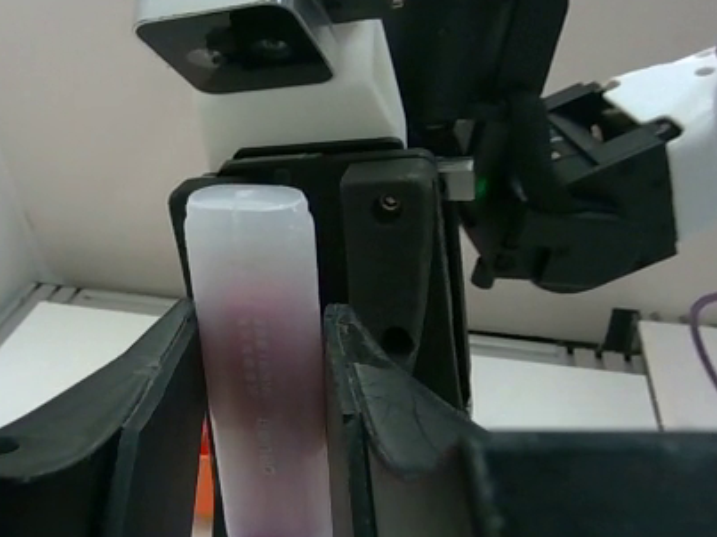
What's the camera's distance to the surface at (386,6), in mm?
Close to 162 mm.
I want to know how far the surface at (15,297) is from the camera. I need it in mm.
Somewhere near 860 mm.
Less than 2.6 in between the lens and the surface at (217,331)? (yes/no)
no
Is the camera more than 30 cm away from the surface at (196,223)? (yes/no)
no
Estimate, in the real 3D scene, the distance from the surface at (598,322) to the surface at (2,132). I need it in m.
That's roughly 0.73 m.
